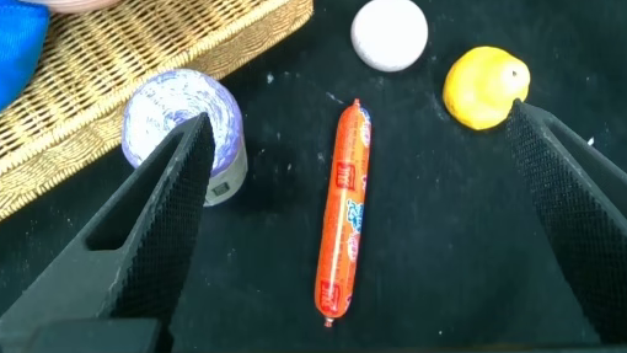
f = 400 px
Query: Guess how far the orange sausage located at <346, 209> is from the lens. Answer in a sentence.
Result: The camera sees the orange sausage located at <346, 209> at a depth of 302 mm.
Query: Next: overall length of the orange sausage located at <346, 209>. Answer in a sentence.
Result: End to end, the orange sausage located at <346, 209> spans about 175 mm.
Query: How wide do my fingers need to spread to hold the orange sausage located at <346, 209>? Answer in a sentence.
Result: The physical width of the orange sausage located at <346, 209> comes out to 29 mm.
